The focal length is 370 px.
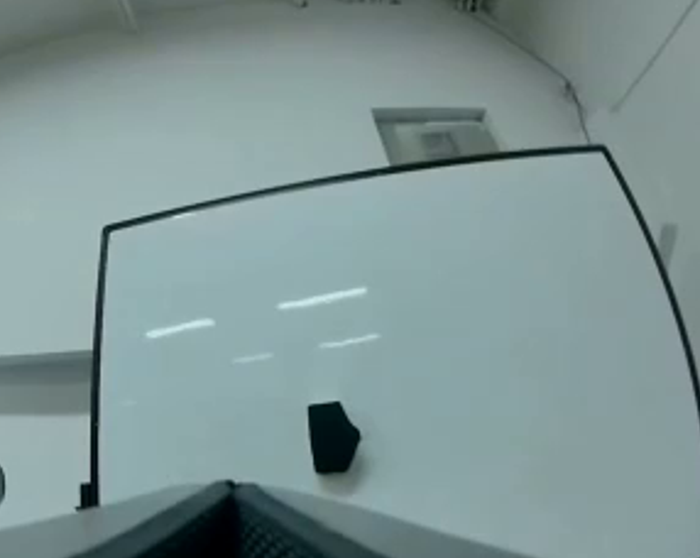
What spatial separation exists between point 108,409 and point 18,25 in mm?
1945

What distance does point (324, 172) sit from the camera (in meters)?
1.119

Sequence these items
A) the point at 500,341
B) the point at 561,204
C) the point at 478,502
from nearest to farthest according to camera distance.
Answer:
1. the point at 478,502
2. the point at 500,341
3. the point at 561,204

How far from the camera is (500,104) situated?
4.672ft

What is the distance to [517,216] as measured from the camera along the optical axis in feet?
2.447

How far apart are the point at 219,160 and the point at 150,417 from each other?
2.667 ft

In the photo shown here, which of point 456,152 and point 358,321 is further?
point 456,152

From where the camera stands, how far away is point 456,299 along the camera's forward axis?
0.676m

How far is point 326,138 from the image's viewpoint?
118.3 cm

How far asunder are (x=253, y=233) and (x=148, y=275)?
23.5 cm

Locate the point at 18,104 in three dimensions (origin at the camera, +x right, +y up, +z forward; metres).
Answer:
(-1.333, 0.788, 1.070)

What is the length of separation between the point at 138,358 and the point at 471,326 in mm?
610

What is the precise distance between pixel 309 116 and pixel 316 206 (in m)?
0.630

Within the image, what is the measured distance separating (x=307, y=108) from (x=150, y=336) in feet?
3.141

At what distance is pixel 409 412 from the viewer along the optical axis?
598mm

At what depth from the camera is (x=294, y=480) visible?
54.5 centimetres

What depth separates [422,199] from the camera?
754 millimetres

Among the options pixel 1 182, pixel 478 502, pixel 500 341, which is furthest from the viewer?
pixel 1 182

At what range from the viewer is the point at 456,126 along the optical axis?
1364 mm

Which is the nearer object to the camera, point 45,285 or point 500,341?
point 500,341

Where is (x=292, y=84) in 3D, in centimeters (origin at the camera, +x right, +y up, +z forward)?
(-18.1, 71.8, 127.7)

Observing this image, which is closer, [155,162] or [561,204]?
[561,204]

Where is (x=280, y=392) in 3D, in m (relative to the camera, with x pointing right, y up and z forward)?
(-0.112, -0.193, 0.599)
